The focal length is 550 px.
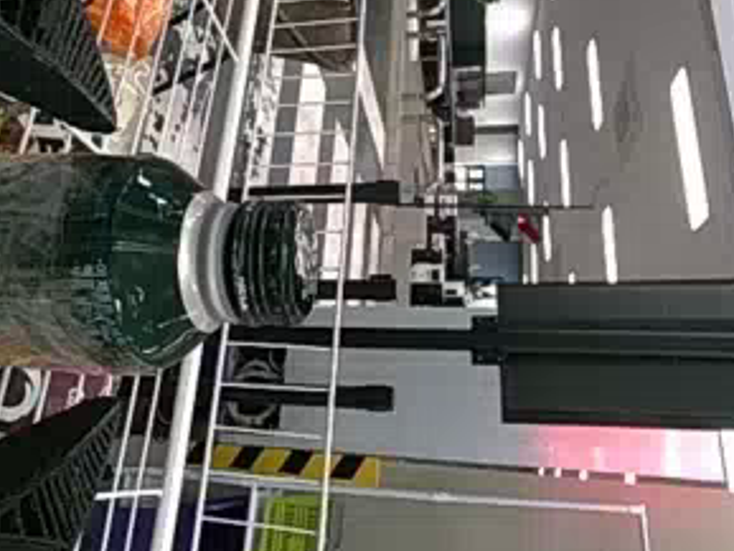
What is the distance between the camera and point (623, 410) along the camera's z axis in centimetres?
123.8

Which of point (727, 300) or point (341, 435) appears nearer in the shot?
point (727, 300)

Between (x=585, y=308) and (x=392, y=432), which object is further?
(x=392, y=432)

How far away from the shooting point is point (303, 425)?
2.017 m

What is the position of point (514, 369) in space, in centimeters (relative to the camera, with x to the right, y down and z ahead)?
(32.4, 20.8, 125.3)

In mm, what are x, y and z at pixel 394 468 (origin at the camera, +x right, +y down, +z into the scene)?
(90, 650, 1883)

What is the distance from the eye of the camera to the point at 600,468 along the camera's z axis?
1.843 m

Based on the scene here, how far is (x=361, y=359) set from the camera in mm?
2088

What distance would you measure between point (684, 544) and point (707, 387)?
2.444 feet

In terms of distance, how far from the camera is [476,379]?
1980 mm

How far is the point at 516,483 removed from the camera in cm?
181.4

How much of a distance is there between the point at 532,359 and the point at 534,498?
0.761 metres

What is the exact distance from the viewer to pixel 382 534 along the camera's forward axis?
1809 mm

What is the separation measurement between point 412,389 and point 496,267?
25.242ft

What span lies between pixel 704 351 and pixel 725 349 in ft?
0.150

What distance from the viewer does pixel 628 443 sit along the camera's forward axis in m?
1.869
